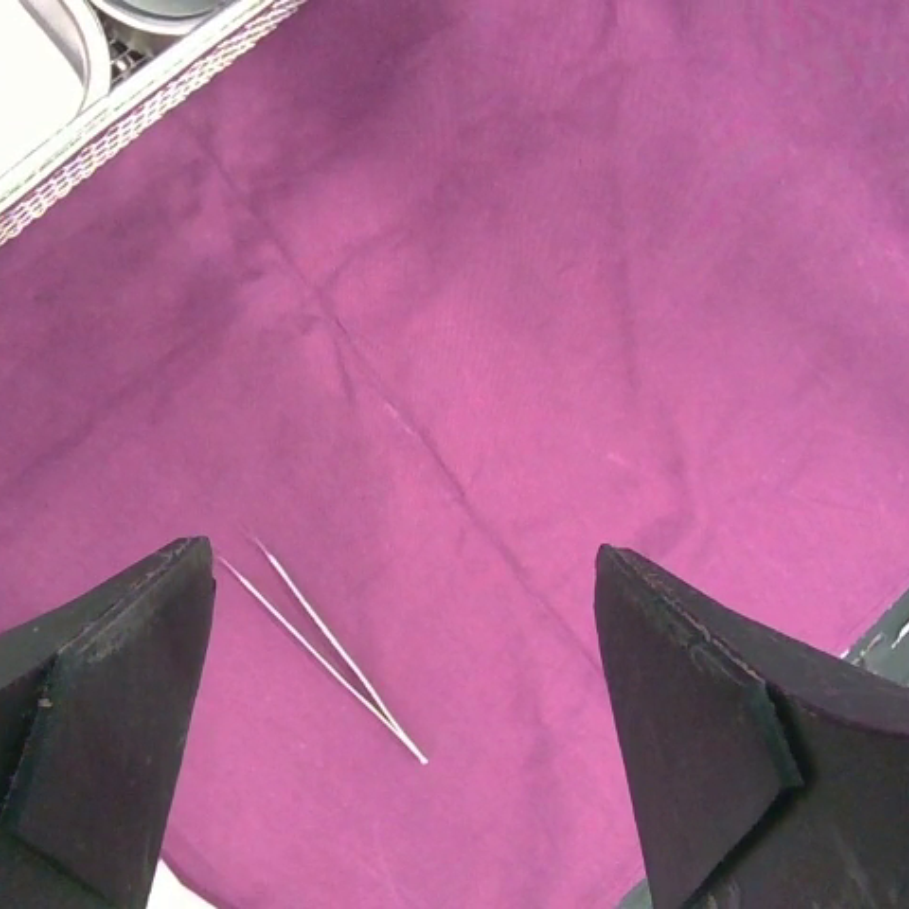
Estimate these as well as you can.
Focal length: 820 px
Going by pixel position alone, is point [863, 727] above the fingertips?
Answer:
No.
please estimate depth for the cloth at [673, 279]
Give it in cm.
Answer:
The distance from the camera to the cloth at [673, 279] is 34.0 cm.
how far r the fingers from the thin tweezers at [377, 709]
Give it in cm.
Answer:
The thin tweezers at [377, 709] is located 19.0 cm from the end effector's fingertips.
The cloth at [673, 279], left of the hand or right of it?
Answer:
From the hand's current position, the cloth at [673, 279] is to the right.
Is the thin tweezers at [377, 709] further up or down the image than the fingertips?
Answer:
The thin tweezers at [377, 709] is further down in the image.
